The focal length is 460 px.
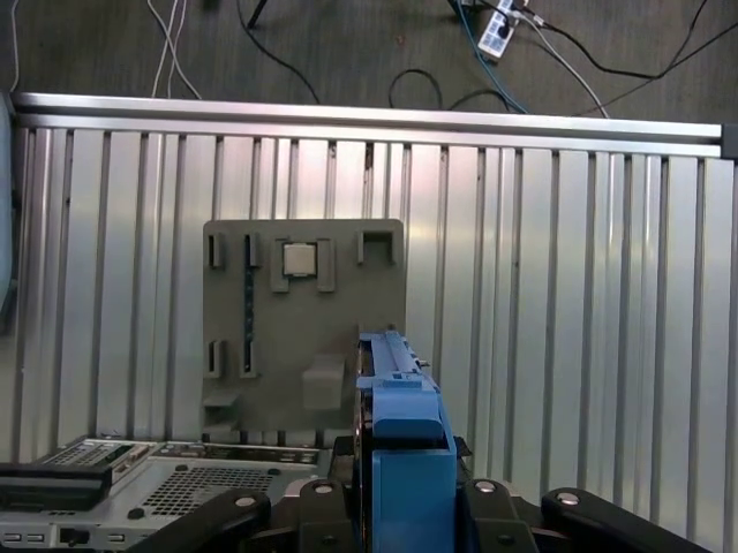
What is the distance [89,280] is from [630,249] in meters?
0.578

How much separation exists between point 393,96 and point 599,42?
0.644 m

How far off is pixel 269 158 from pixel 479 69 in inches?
42.57

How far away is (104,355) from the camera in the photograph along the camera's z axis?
479mm

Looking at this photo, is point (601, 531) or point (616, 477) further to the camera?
point (616, 477)

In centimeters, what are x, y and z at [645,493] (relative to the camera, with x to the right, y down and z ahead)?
(29.7, 22.6, 48.2)

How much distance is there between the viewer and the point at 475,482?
12.0cm

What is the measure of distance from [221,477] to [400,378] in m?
0.309

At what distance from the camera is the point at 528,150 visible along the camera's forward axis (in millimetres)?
489

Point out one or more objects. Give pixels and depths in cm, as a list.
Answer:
- slatted bench (552, 288): 48.7 cm
- small square chip (299, 259): 46.6 cm
- grey fixture plate (301, 310): 47.3 cm

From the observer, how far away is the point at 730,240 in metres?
0.489

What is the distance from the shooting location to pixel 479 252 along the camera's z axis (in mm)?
489

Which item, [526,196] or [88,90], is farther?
[88,90]

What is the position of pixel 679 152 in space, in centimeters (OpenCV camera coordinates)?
(33.9, -14.0, 49.0)

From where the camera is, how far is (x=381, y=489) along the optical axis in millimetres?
116

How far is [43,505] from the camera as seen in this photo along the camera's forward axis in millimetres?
320

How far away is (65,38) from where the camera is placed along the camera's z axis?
4.391 feet
